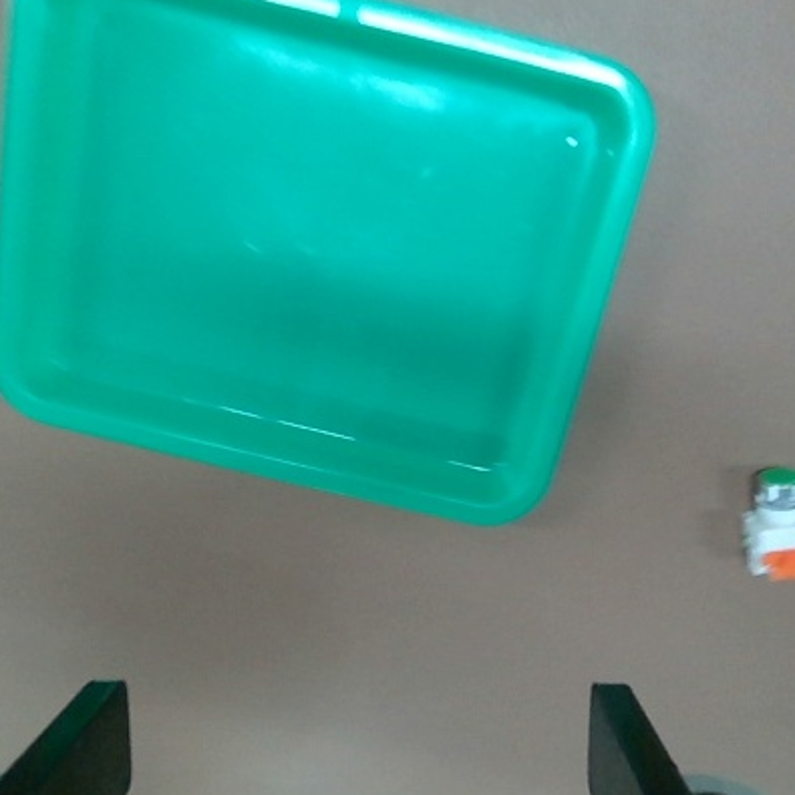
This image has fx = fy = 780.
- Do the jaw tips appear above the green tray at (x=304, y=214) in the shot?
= no
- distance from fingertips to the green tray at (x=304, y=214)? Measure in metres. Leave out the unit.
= 0.328
